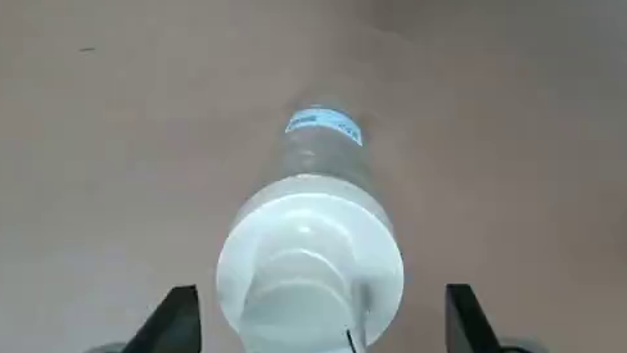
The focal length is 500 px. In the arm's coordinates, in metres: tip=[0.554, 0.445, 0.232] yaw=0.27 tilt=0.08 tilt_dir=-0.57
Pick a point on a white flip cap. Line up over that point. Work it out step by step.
White flip cap: at (311, 284)
Going straight down, the gripper lands at: (326, 295)
Offset right in the image ≈ -0.003 m
Offset up in the image ≈ 0.022 m
Image right, in the arm's axes = (cos(yaw), sin(yaw)) = (cos(0.27), sin(0.27)) = (0.964, 0.267)
Image up, in the arm's axes = (-sin(yaw), cos(yaw)) = (-0.267, 0.964)
Move = offset right × image right + offset up × image up = -0.003 × (0.964, 0.267) + 0.022 × (-0.267, 0.964) = (-0.009, 0.020) m
Target = tip + move = (0.554, 0.445) + (-0.009, 0.020) = (0.545, 0.465) m
Length of the move = √((-0.009)² + 0.020²) = 0.022 m
Lined up before the move (within 0.02 m)? 0.022 ≥ 0.02, so no
